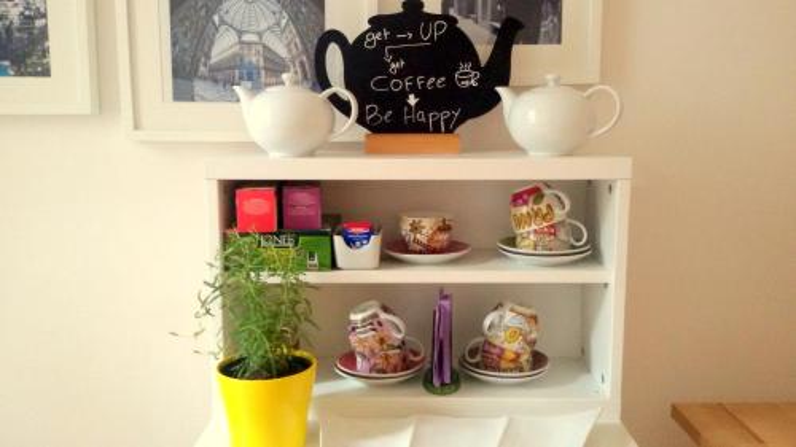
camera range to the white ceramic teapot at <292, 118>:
1.53 meters
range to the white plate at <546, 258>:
1.59 meters
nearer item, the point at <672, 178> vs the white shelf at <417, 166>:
The white shelf at <417, 166>
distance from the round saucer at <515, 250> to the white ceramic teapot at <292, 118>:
0.42 meters
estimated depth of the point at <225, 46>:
1.75 meters
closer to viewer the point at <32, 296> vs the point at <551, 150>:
The point at <551, 150>
